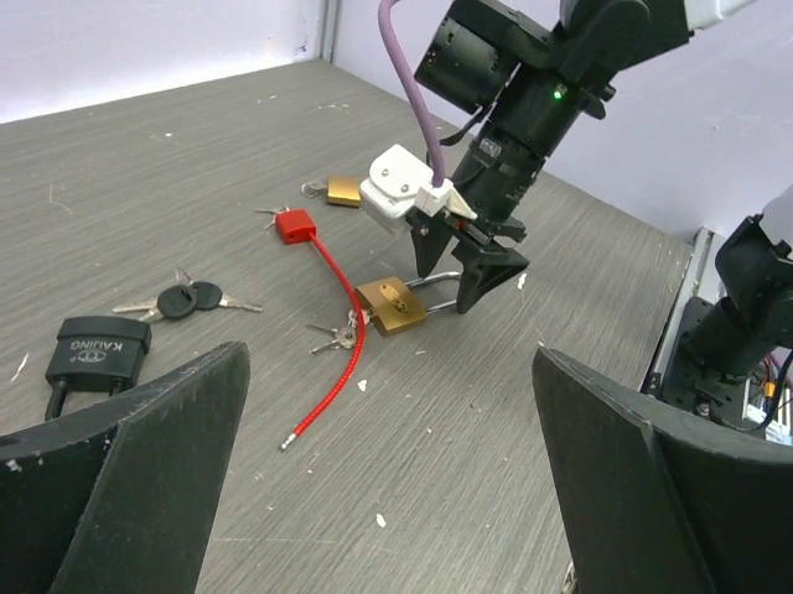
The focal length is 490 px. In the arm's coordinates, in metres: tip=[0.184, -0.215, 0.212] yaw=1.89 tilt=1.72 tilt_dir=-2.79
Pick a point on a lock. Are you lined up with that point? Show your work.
Lock: at (100, 352)
Spot straight below the gripper: (322, 579)
Error right in the image ≈ -0.167 m
Error up in the image ≈ 0.118 m
Image right, in the arm's axes = (cos(yaw), sin(yaw)) = (cos(1.89), sin(1.89)) = (-0.314, 0.949)
Image up, in the arm's axes = (-sin(yaw), cos(yaw)) = (-0.949, -0.314)
Move = error right × image right + error up × image up = -0.167 × (-0.314, 0.949) + 0.118 × (-0.949, -0.314) = (-0.060, -0.196) m
Goal = tip + move = (0.184, -0.215) + (-0.060, -0.196) = (0.124, -0.411) m
Length of the move = √((-0.060)² + (-0.196)²) = 0.205 m
Lined up (within 0.02 m)? 0.205 ≥ 0.02, so no
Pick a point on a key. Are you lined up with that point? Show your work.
Key: at (342, 337)
Spot straight below the gripper: (322, 579)
Error right in the image ≈ -0.005 m, after correcting for the viewing angle (in raw pixels, the point is right of the landing spot)
Error up in the image ≈ 0.189 m
Image right, in the arm's axes = (cos(yaw), sin(yaw)) = (cos(1.89), sin(1.89)) = (-0.314, 0.949)
Image up, in the arm's axes = (-sin(yaw), cos(yaw)) = (-0.949, -0.314)
Move = error right × image right + error up × image up = -0.005 × (-0.314, 0.949) + 0.189 × (-0.949, -0.314) = (-0.178, -0.064) m
Goal = tip + move = (0.184, -0.215) + (-0.178, -0.064) = (0.006, -0.279) m
Length of the move = √((-0.178)² + (-0.064)²) = 0.189 m
Lined up (within 0.02 m)? 0.189 ≥ 0.02, so no
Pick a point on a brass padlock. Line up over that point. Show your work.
Brass padlock: at (342, 188)
Spot straight below the gripper: (322, 579)
Error right in the image ≈ -0.025 m, after correcting for the viewing angle (in raw pixels, the point is right of the landing spot)
Error up in the image ≈ 0.401 m
Image right, in the arm's axes = (cos(yaw), sin(yaw)) = (cos(1.89), sin(1.89)) = (-0.314, 0.949)
Image up, in the arm's axes = (-sin(yaw), cos(yaw)) = (-0.949, -0.314)
Move = error right × image right + error up × image up = -0.025 × (-0.314, 0.949) + 0.401 × (-0.949, -0.314) = (-0.373, -0.150) m
Goal = tip + move = (0.184, -0.215) + (-0.373, -0.150) = (-0.189, -0.365) m
Length of the move = √((-0.373)² + (-0.150)²) = 0.402 m
Lined up to begin with (within 0.02 m)? 0.402 ≥ 0.02, so no
